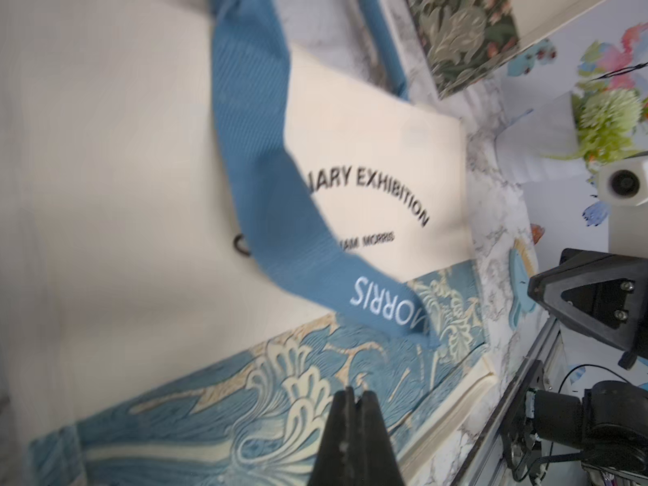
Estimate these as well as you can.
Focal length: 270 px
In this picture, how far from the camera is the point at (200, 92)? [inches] Maybe 5.4in.
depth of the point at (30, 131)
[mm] Roughly 106mm.
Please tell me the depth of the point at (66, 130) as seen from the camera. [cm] I'd say 11.1cm.
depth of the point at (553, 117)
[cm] It's about 39.0cm away.
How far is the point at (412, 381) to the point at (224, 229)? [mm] Estimated: 188mm.
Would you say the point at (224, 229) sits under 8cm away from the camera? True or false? False
